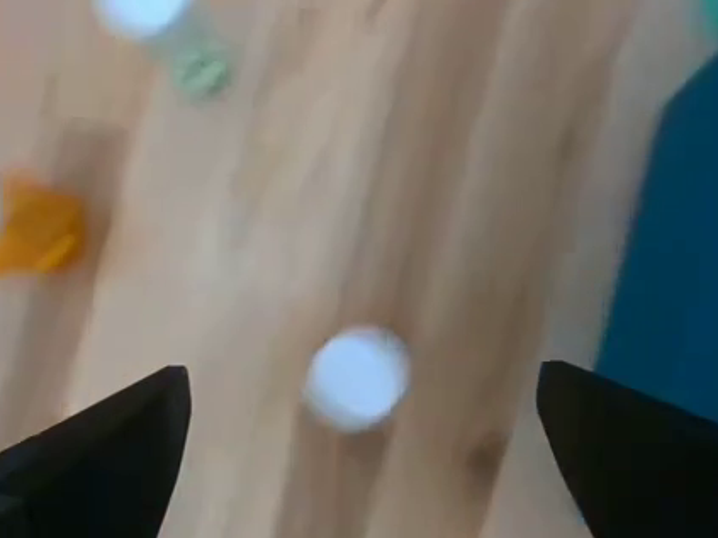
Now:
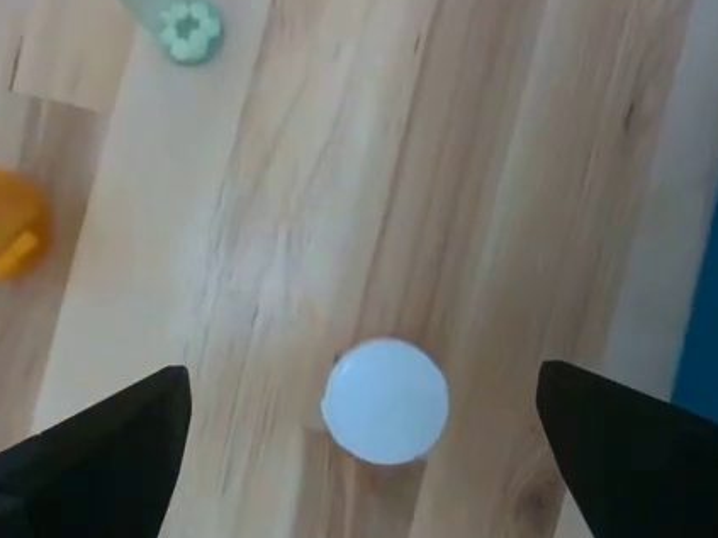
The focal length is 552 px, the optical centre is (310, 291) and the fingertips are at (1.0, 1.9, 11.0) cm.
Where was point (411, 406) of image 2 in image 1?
[382, 383]
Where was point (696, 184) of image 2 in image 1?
[621, 195]
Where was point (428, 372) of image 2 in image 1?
[398, 353]
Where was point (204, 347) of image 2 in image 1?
[213, 334]
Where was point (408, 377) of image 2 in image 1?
[381, 359]
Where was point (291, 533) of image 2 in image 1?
[283, 493]
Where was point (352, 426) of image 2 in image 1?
[332, 403]
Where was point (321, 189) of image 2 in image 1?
[312, 200]
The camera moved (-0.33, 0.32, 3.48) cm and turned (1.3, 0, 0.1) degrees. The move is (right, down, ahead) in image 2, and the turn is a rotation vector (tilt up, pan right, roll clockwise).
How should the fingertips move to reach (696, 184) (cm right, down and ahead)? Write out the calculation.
Match in image 1: (621, 195)
Lens distortion: small
Corrected for the turn = (621, 195) rotated by (-1.3, 0, -0.1) degrees = (620, 207)
Shift in x = 620 - 696 = -76 px
Pixels from centre = 620 - 310 = 310 px
Depth = (focal length * move right - pixels from centre * move ahead) / shift = (552 * (-0.33) - 310 * 3.48) / (-76) = (-182.16 - 1078.8) / (-76) = -1260.96 / (-76) = 16.6 cm
Right of the camera ~ 11.8 cm
Down from the camera ~ -3.3 cm
Offset = (right, down, depth) - fingertips = (11.8, -3.3, 16.6) - (1.0, 1.9, 11.0) = (10.8, -5.2, 5.6) cm
Between the fingers? no
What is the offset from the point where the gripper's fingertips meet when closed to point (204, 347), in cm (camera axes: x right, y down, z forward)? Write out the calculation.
Match in image 1: (213, 334)
Lens distortion: small
Corrected for the turn = (213, 334) rotated by (-1.3, 0, -0.1) degrees = (213, 347)
Shift in x = 213 - 204 = 9 px, too small to triangulate
Depth by eye ~ 17.8 cm
Right of the camera = (x - centre x) * depth / focal length = (204 - 310) * 17.8 / 552 = -3.4 cm
Down from the camera = (y - centre y) * depth / focal length = (347 - 291) * 17.8 / 552 = 1.8 cm
Offset = (right, down, depth) - fingertips = (-3.4, 1.8, 17.8) - (1.0, 1.9, 11.0) = (-4.4, -0.1, 6.8) cm
Between the fingers? no
